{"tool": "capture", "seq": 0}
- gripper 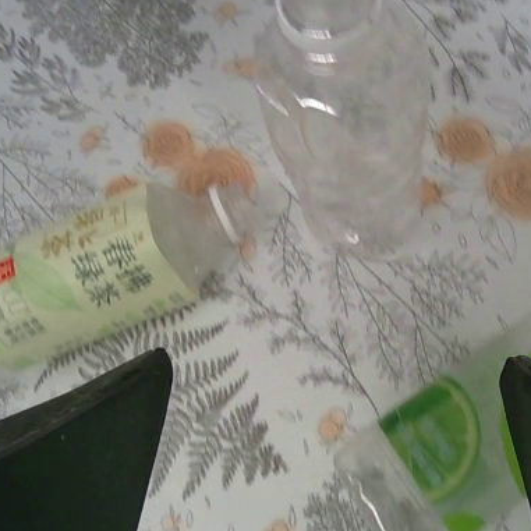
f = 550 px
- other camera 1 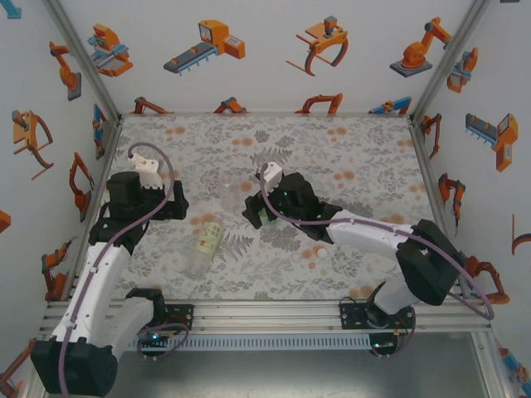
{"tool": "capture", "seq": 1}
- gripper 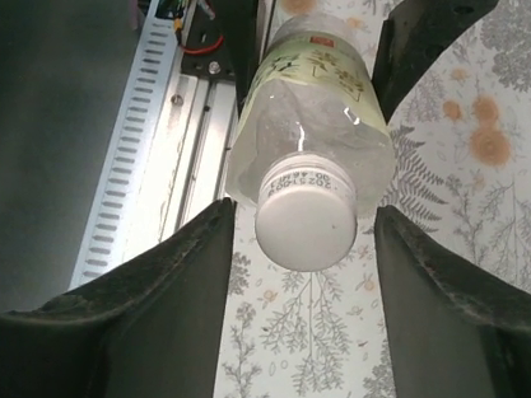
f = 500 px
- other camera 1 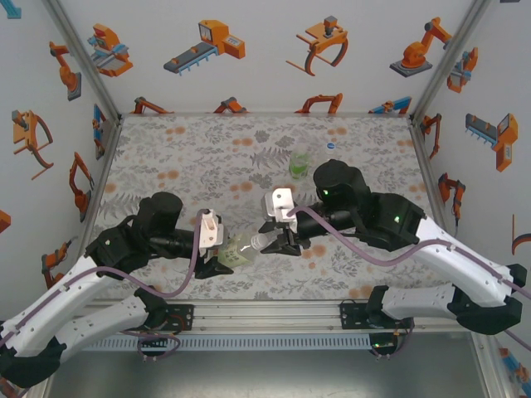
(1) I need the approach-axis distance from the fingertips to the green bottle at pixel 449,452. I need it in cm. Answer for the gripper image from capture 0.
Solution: 0.7
